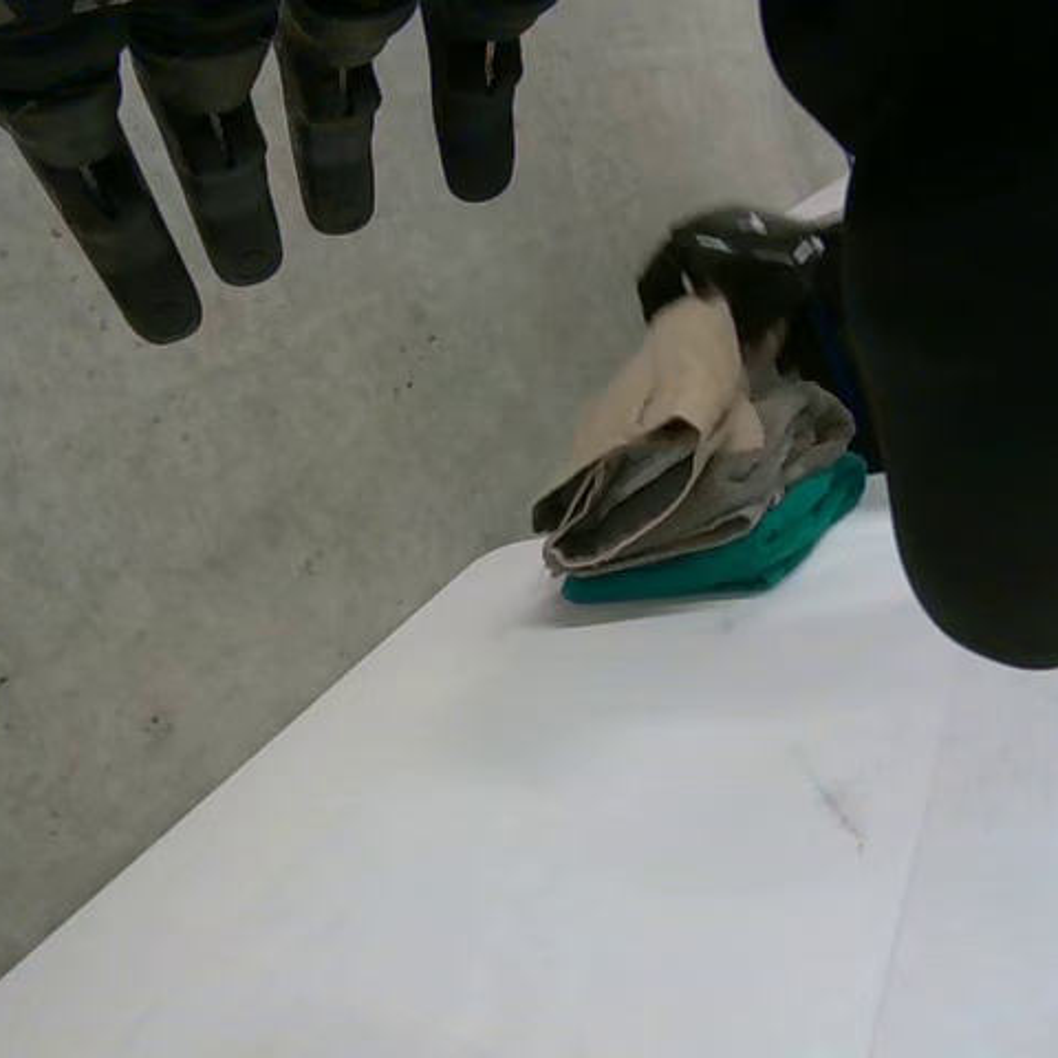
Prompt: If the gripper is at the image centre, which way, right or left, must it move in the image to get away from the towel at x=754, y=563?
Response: left

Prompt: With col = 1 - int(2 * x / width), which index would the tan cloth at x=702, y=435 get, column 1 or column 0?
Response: column 0

